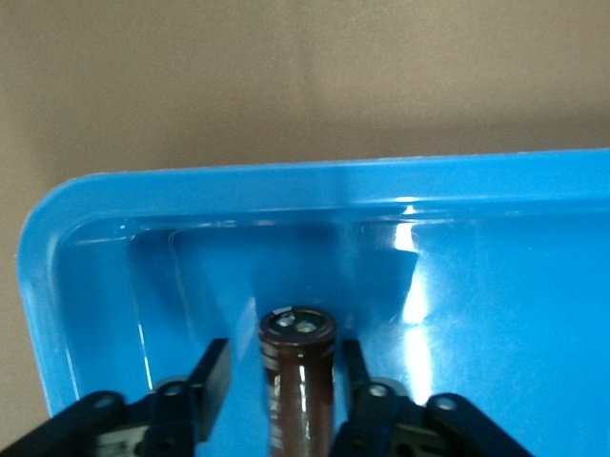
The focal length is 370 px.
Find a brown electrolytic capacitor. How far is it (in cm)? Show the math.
Position in the image: (296, 371)
Edge pixels: (266, 381), (332, 381)
Size in pixels = 332 − 266 = 66 px
Physical size ≈ 2.4 cm
Distance = focal length × physical size / size in pixels = 370 × 2.4 / 66 = 13.5 cm
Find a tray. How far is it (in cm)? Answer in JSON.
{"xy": [87, 286], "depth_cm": 13.3}
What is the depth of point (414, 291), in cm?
14.8
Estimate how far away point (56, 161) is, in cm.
14.5
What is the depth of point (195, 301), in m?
0.153
